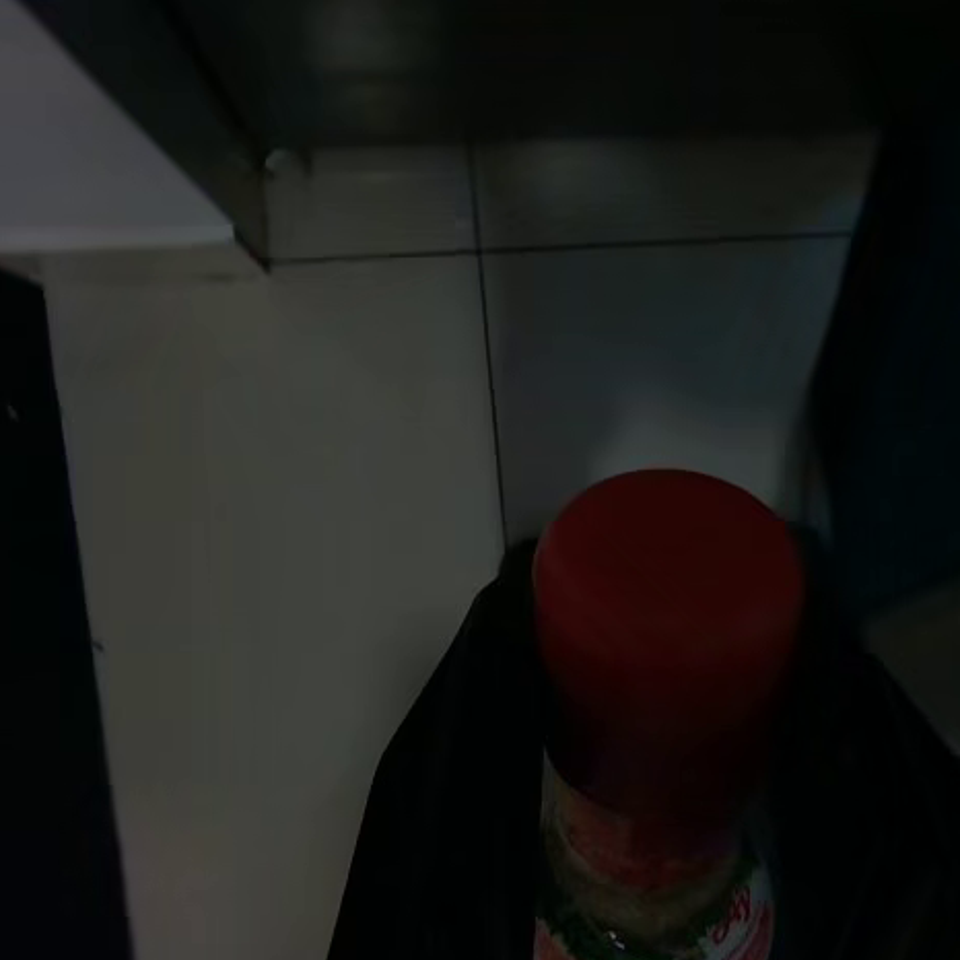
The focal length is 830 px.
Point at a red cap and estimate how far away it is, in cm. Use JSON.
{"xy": [666, 575], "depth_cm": 7.3}
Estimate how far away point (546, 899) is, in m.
0.100
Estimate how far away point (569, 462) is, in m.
0.685
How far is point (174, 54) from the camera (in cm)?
44.4
